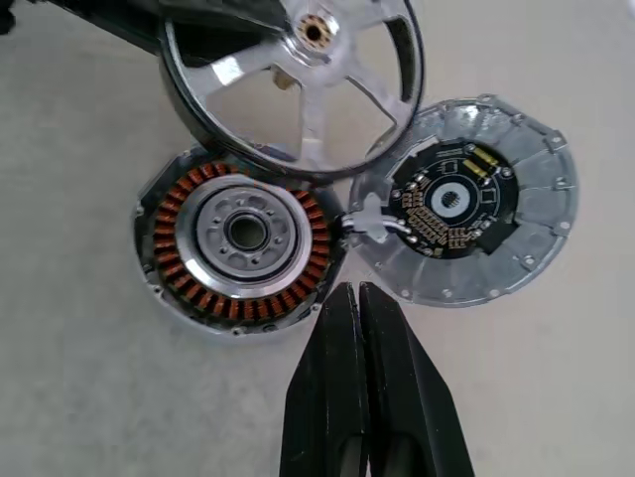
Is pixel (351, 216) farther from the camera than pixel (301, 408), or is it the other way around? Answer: pixel (351, 216)
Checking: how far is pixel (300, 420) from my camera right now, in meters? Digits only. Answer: 0.064
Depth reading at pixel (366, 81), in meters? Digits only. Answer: 0.131
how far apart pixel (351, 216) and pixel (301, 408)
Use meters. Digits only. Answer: 0.118
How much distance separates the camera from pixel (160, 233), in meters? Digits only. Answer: 0.152
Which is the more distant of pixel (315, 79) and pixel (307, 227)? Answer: pixel (307, 227)
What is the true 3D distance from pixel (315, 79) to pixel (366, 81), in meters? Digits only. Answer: 0.020
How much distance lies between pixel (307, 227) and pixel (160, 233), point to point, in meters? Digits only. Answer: 0.060
